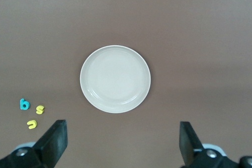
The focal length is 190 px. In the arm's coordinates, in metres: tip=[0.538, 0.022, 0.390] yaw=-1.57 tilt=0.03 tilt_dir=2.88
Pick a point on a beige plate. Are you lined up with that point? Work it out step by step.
Beige plate: pixel (116, 79)
Spot straight below the gripper: (133, 57)
Offset right in the image ≈ -0.053 m
Offset up in the image ≈ -0.067 m
Image right, in the arm's axes = (cos(yaw), sin(yaw)) = (cos(-1.57), sin(-1.57)) = (0.001, -1.000)
Image up, in the arm's axes = (-sin(yaw), cos(yaw)) = (1.000, 0.001)
Move = offset right × image right + offset up × image up = -0.053 × (0.001, -1.000) + (-0.067) × (1.000, 0.001) = (-0.067, 0.053) m
Goal = tip + move = (0.538, 0.022) + (-0.067, 0.053) = (0.471, 0.075) m
Distance to move = √((-0.067)² + 0.053²) = 0.085 m
Lined up (within 0.02 m)? 0.085 ≥ 0.02, so no
